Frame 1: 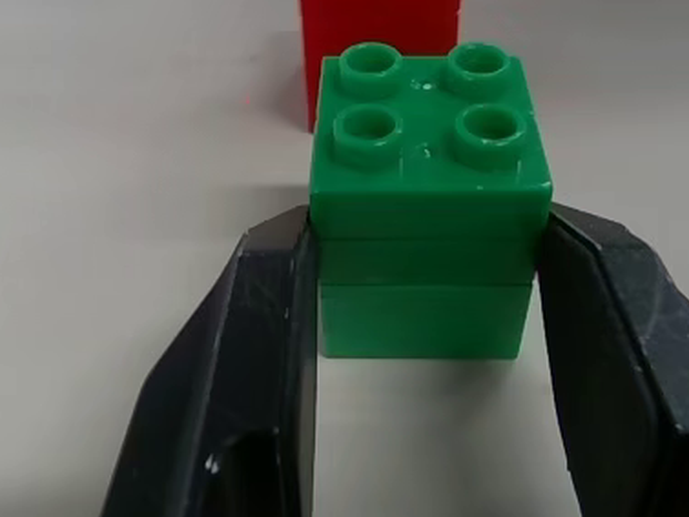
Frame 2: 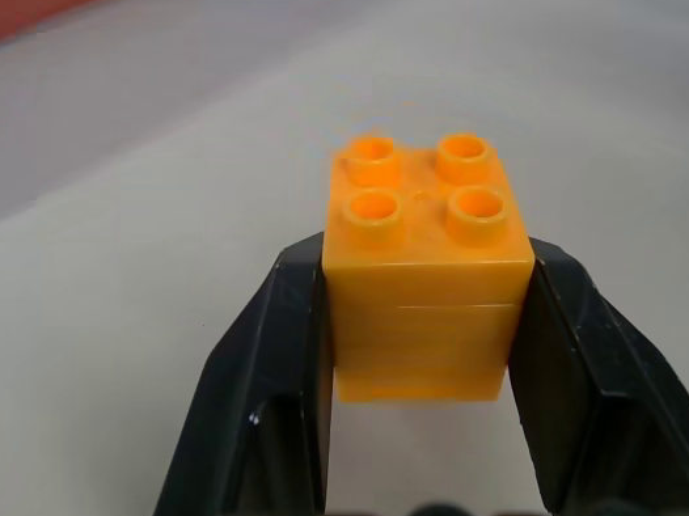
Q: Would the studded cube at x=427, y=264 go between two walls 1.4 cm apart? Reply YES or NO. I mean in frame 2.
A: NO
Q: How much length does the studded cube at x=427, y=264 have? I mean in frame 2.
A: 4.5 cm
